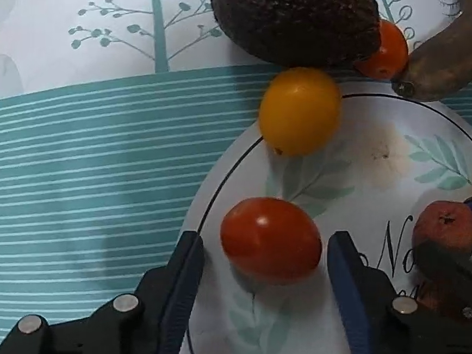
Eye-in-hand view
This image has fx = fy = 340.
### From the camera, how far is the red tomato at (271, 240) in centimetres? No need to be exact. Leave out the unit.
11

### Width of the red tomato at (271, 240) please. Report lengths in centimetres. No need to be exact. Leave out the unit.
3

